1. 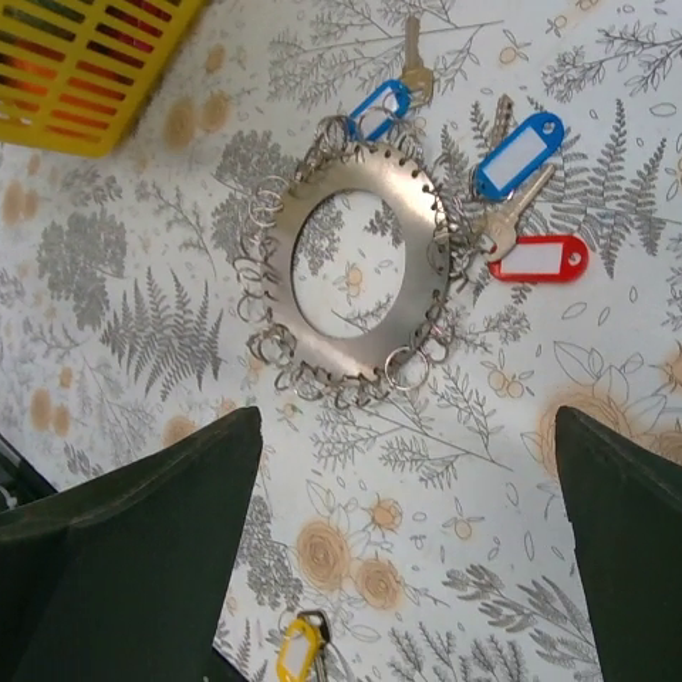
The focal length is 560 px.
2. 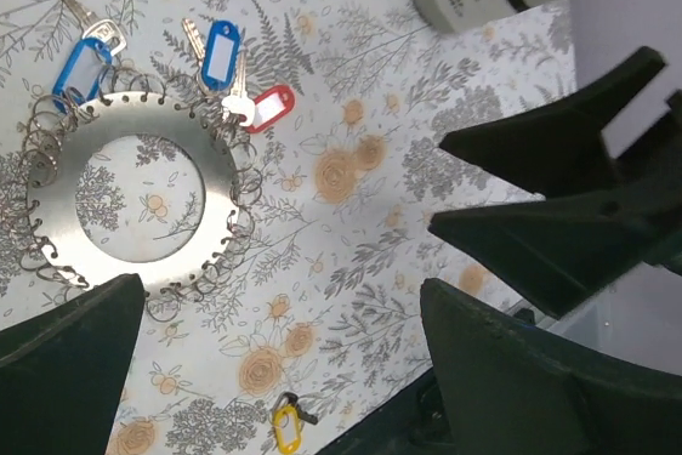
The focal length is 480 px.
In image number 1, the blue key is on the right.
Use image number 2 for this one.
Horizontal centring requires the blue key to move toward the right.
